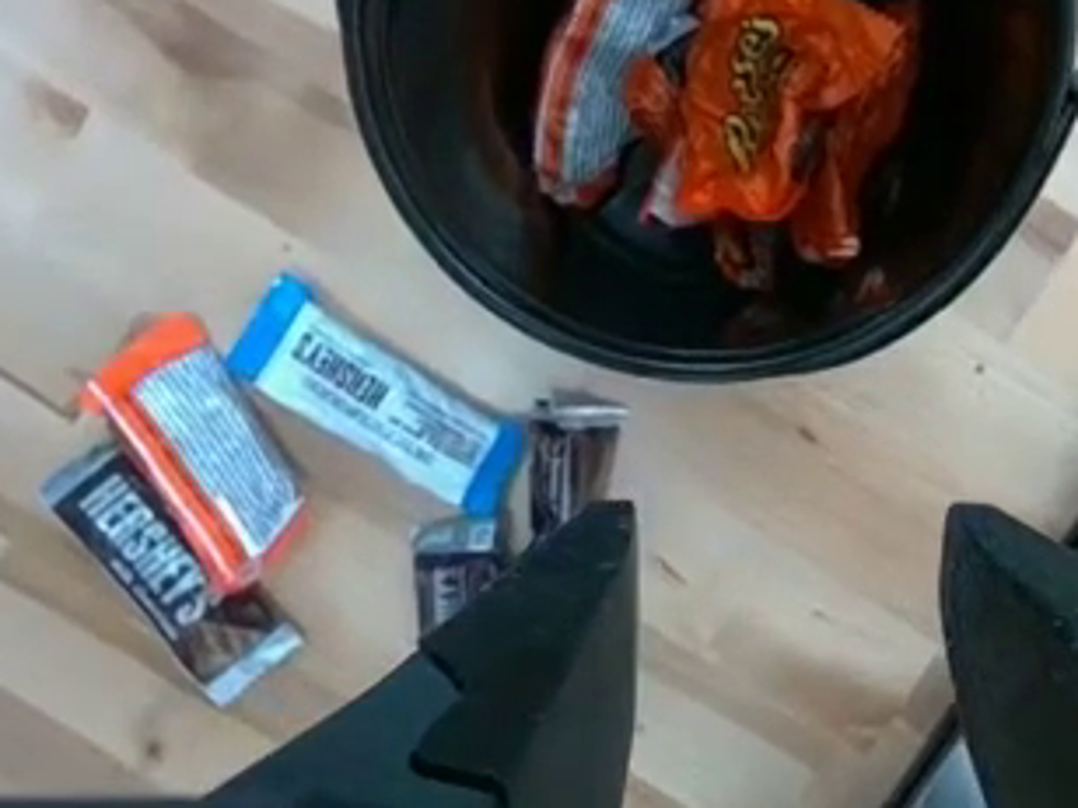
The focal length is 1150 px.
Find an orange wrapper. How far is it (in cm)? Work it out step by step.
Location: (162, 393)
Edge pixels: (127, 345), (278, 552)
Apparent size = √((278 − 127)² + (552 − 345)²) = 256 px
True size ≈ 7.7 cm
Distance from the camera = focal length × true size ÷ apparent size = 1150 × 7.7 ÷ 256 = 34.6 cm
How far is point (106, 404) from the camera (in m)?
0.340
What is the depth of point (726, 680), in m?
0.357
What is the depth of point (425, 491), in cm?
35.3
